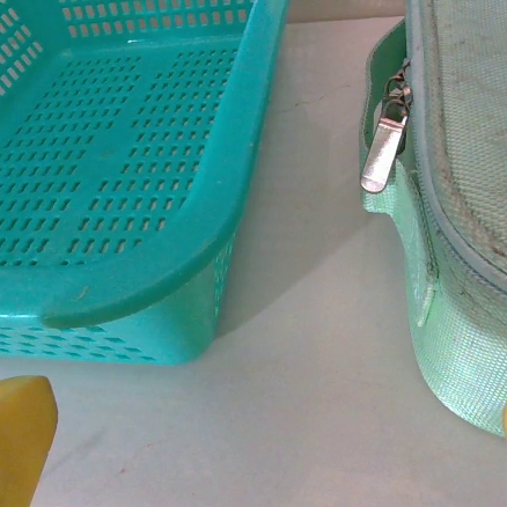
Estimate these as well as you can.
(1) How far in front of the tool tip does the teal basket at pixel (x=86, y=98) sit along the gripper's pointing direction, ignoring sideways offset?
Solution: About 27.9 centimeters.
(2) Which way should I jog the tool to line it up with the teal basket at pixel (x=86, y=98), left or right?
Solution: Left.
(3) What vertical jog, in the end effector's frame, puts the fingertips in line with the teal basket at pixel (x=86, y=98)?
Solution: Up: 1.3 centimeters.
